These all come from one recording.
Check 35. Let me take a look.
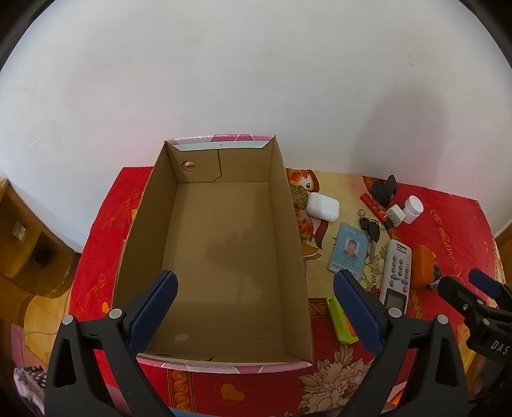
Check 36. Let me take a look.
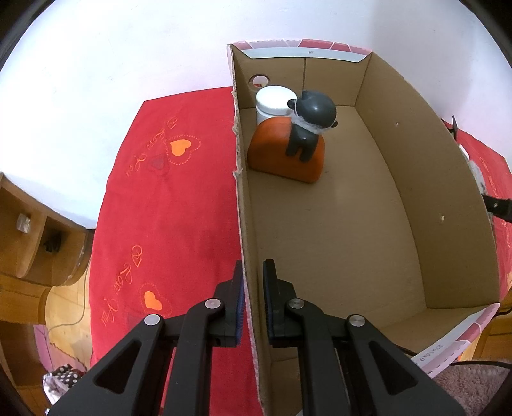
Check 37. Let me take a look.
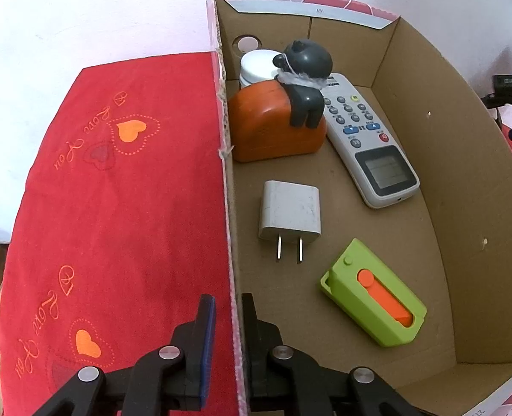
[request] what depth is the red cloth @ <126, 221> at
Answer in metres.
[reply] 0.169 m
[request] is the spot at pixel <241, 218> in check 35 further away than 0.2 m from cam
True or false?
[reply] True
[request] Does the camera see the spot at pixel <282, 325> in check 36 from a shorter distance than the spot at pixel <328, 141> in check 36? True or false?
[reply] True
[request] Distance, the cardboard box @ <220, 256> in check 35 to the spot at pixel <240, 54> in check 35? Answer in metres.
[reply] 0.272 m
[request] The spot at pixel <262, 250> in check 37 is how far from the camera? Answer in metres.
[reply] 0.185 m
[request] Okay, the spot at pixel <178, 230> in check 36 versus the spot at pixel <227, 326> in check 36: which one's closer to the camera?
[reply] The spot at pixel <227, 326> in check 36
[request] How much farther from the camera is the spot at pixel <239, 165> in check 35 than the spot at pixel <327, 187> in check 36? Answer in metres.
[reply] 0.105 m
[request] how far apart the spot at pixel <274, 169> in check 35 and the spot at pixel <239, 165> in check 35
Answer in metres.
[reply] 0.059 m
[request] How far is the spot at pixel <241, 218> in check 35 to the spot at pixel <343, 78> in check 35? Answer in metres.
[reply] 0.258 m
